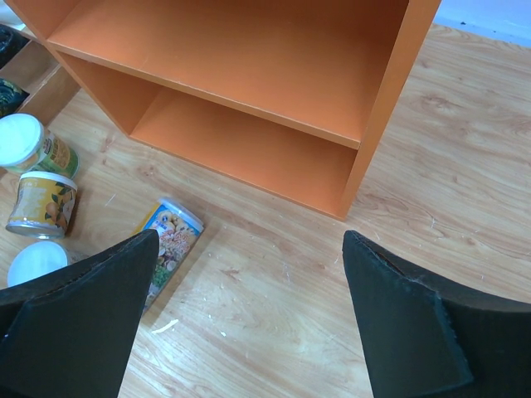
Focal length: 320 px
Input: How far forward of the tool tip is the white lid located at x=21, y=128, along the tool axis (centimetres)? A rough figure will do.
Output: 25 centimetres
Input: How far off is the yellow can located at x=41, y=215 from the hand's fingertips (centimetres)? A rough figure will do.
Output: 36 centimetres
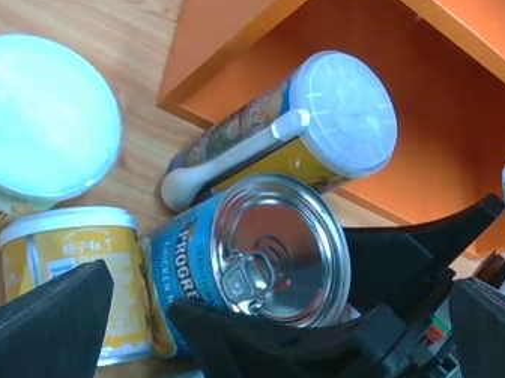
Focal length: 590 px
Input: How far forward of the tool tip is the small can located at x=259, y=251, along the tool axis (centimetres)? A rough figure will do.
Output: 8 centimetres
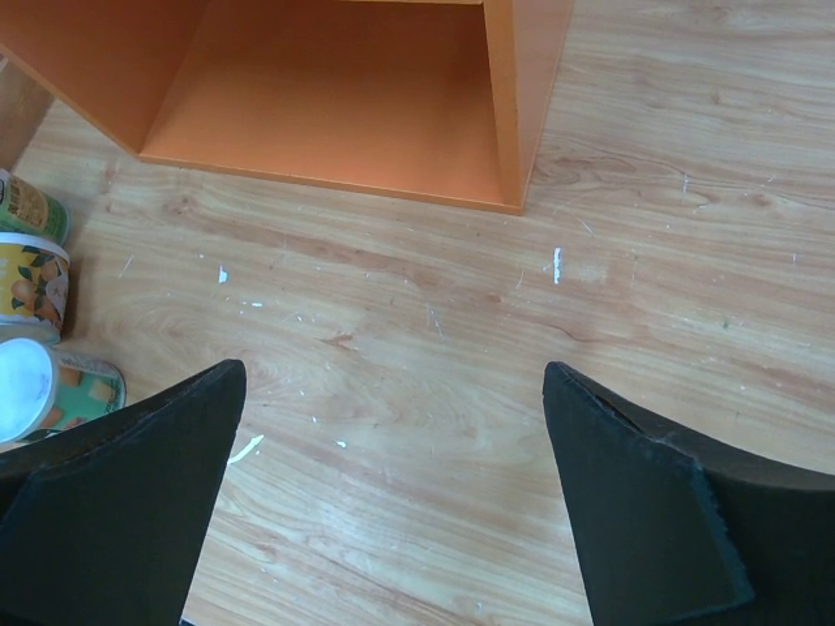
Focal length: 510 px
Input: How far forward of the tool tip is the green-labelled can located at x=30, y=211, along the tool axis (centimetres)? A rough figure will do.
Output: 25 centimetres
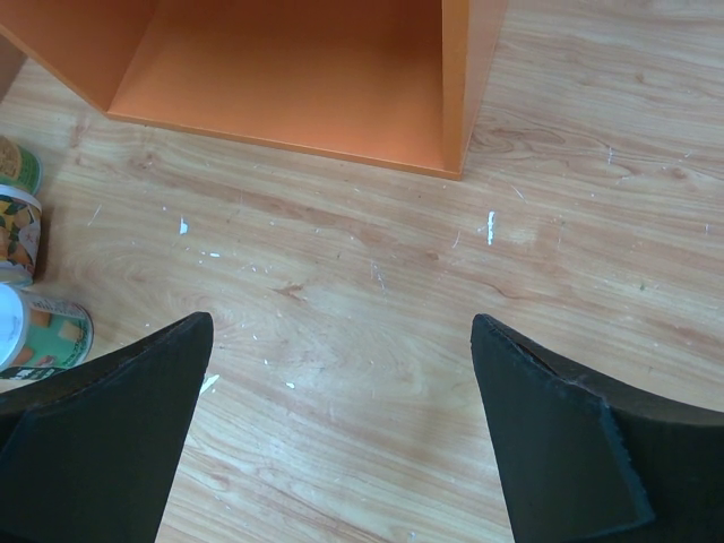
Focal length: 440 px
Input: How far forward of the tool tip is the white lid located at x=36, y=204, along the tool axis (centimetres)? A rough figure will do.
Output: 21 centimetres
